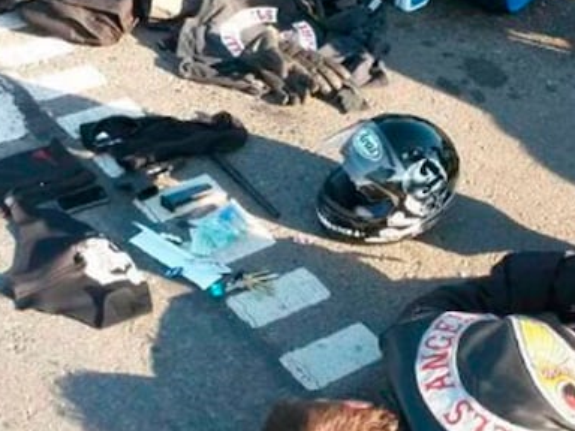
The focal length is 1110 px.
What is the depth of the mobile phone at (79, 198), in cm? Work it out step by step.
Edge pixels: (58, 206), (106, 191)
Physical size across the line of sight ≈ 16.7 cm
Size in pixels = √((106 - 58)² + (206 - 191)²) = 50 px
Depth = focal length × physical size / size in pixels = 1110 × 16.7 / 50 = 370.7 cm
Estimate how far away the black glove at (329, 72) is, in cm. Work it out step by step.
Edge pixels: (279, 44), (367, 108)
Physical size across the line of sight ≈ 42.5 cm
Size in pixels = √((367 - 279)² + (108 - 44)²) = 109 px
Depth = focal length × physical size / size in pixels = 1110 × 42.5 / 109 = 432.8 cm
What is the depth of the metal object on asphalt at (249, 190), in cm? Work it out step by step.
Edge pixels: (214, 154), (278, 218)
Physical size across the line of sight ≈ 31.4 cm
Size in pixels = √((278 - 214)² + (218 - 154)²) = 91 px
Depth = focal length × physical size / size in pixels = 1110 × 31.4 / 91 = 383.0 cm
